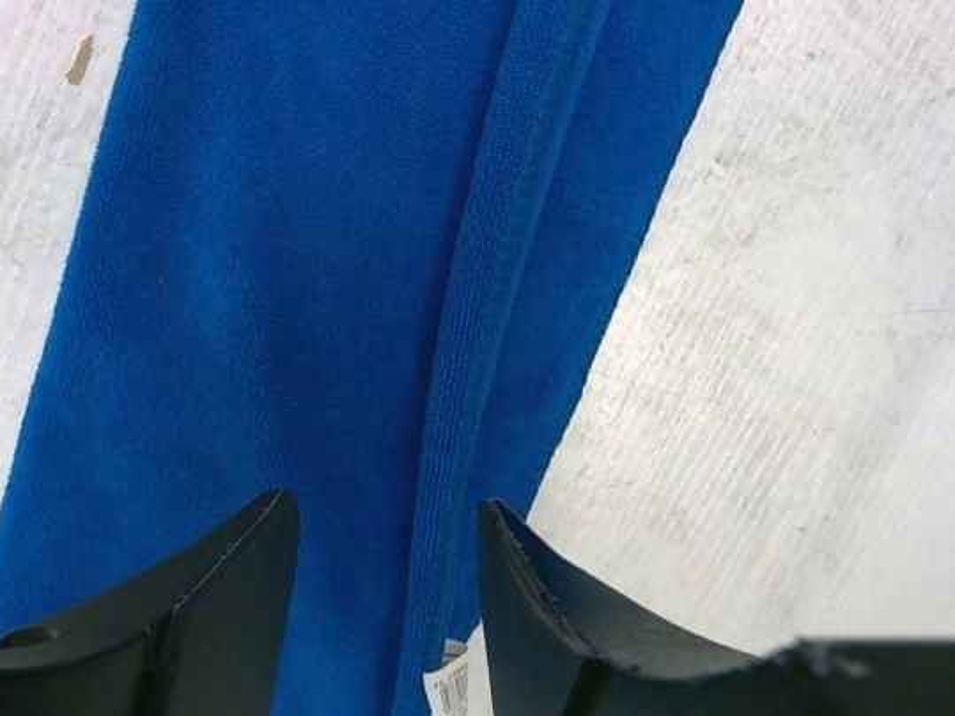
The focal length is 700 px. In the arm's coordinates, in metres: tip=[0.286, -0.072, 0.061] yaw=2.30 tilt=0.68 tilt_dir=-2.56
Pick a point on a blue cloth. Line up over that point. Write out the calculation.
Blue cloth: at (365, 217)
Going straight down, the gripper lands at: (372, 456)
Error right in the image ~ -0.001 m
Error up in the image ~ 0.064 m
Image right, in the arm's axes = (cos(yaw), sin(yaw)) = (cos(2.30), sin(2.30)) = (-0.666, 0.746)
Image up, in the arm's axes = (-sin(yaw), cos(yaw)) = (-0.746, -0.666)
Move = error right * image right + error up * image up = -0.001 * (-0.666, 0.746) + 0.064 * (-0.746, -0.666) = (-0.047, -0.043) m
New position = tip + move = (0.286, -0.072) + (-0.047, -0.043) = (0.239, -0.115) m
Distance to move = sqrt((-0.047)**2 + (-0.043)**2) = 0.064 m
Lined up before moving (within 0.02 m)? 0.064 >= 0.02, so no
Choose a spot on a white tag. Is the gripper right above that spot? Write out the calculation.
White tag: at (443, 686)
Going straight down, the gripper lands at: (372, 456)
Error right in the image ~ 0.020 m
Error up in the image ~ -0.066 m
Image right, in the arm's axes = (cos(yaw), sin(yaw)) = (cos(2.30), sin(2.30)) = (-0.666, 0.746)
Image up, in the arm's axes = (-sin(yaw), cos(yaw)) = (-0.746, -0.666)
Move = error right * image right + error up * image up = 0.020 * (-0.666, 0.746) + (-0.066) * (-0.746, -0.666) = (0.036, 0.059) m
New position = tip + move = (0.286, -0.072) + (0.036, 0.059) = (0.322, -0.013) m
Distance to move = sqrt(0.036**2 + 0.059**2) = 0.069 m
Lined up (within 0.02 m)? 0.069 >= 0.02, so no
